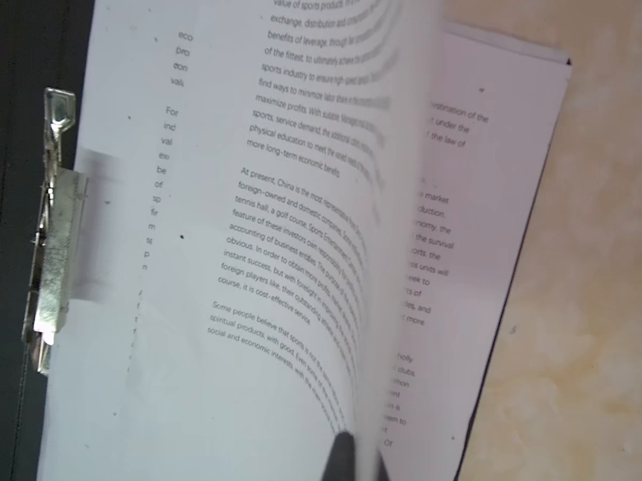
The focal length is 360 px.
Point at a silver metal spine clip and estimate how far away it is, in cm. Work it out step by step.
Location: (64, 187)
Edges: (44, 373), (69, 92)
Size in the image = sqrt((69 - 44)^2 + (373 - 92)^2) = 282 px
True size: about 13.2 cm
Distance = focal length * true size / size in the image = 360 * 13.2 / 282 = 16.9 cm
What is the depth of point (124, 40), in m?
0.166
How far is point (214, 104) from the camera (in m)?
0.168
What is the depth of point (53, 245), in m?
0.176
